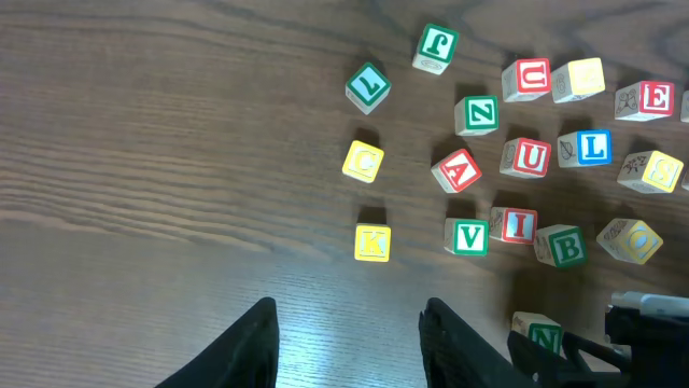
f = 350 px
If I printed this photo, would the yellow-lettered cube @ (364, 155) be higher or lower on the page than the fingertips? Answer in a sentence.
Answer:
The yellow-lettered cube @ (364, 155) is higher in the photo.
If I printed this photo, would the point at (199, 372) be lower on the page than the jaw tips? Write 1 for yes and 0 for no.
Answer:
1.
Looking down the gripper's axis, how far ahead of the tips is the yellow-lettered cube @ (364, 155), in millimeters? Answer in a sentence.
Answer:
Measured along the approach axis, the fingertips are short of the yellow-lettered cube @ (364, 155) by 221 millimeters.
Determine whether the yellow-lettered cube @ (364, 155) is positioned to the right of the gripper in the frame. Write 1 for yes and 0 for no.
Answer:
1
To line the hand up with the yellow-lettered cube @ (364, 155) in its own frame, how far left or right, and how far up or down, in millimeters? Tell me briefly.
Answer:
Move 16 millimeters to the right and 33 millimeters down.
